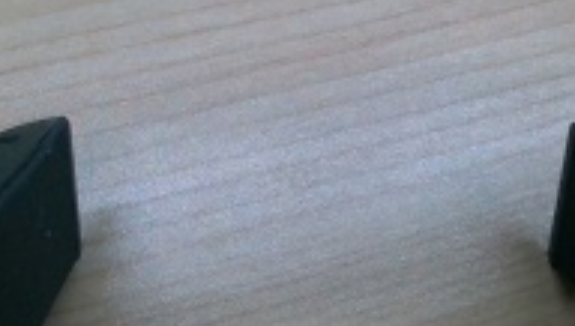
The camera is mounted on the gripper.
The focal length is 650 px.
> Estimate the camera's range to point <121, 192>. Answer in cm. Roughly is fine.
Maybe 11 cm.
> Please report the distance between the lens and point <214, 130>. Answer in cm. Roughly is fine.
Depth: 12 cm.
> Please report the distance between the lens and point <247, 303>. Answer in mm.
Depth: 105 mm.
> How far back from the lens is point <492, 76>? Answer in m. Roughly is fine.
About 0.13 m from the camera.
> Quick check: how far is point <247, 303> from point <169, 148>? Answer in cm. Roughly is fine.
approx 3 cm
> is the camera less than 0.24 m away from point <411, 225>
Yes.
